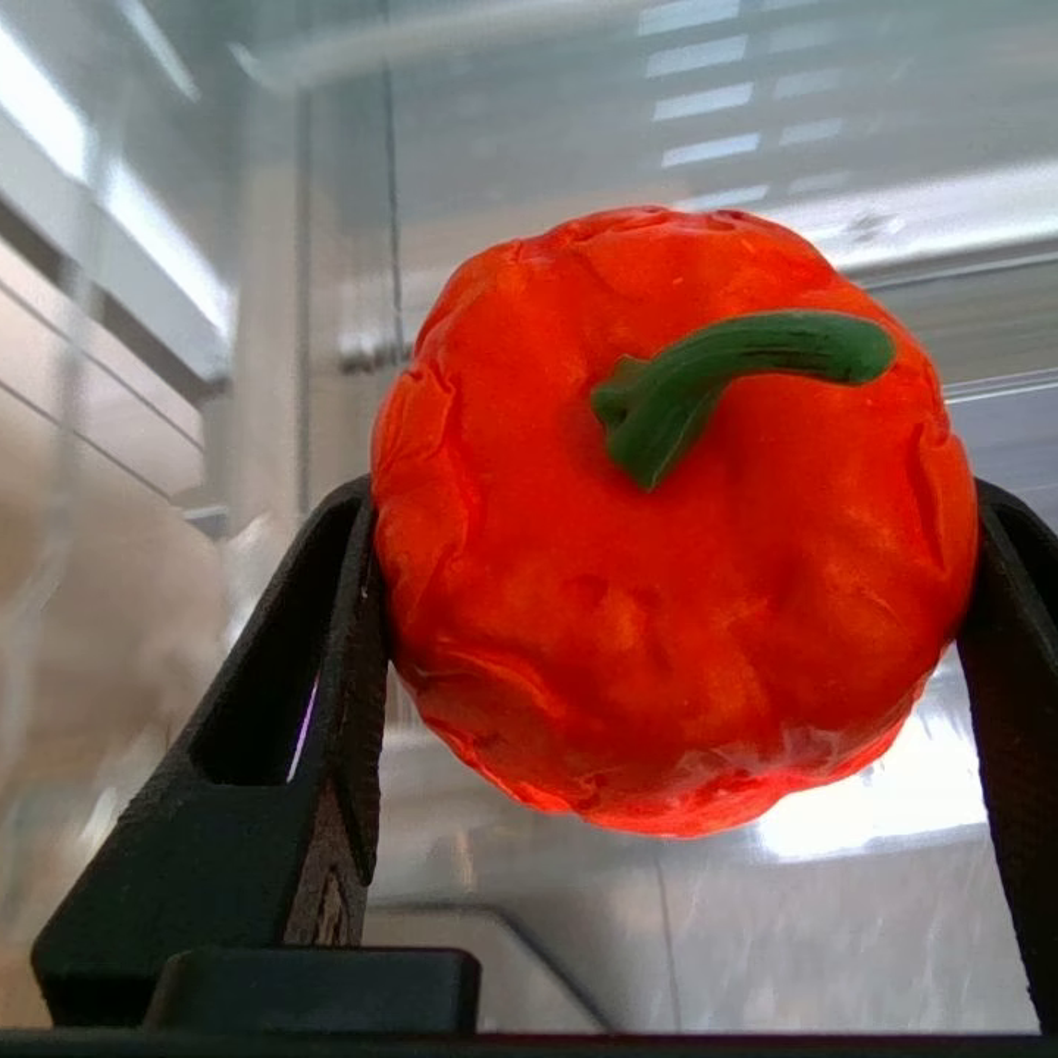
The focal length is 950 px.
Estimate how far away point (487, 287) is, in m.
0.10
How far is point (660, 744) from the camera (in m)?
0.09
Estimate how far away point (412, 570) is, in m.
0.10
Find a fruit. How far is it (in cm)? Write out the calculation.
Location: (664, 588)
Edge pixels: (383, 571), (967, 469)
Span in pixels = √((967 − 383)² + (571 − 469)²) = 593 px
Physical span ≈ 6.2 cm
Depth = focal length × physical span ÷ span in pixels = 950 × 6.2 ÷ 593 = 9.9 cm
